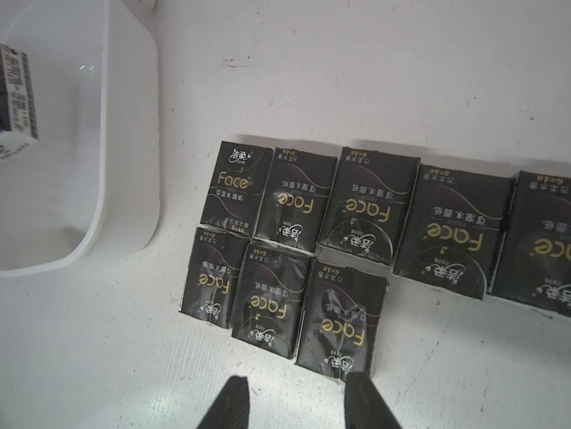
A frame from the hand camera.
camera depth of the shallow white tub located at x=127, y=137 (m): 0.21
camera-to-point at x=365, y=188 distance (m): 0.17
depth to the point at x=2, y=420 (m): 0.28
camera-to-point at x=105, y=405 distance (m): 0.24
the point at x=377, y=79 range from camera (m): 0.20
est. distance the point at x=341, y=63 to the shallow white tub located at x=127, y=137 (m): 0.17
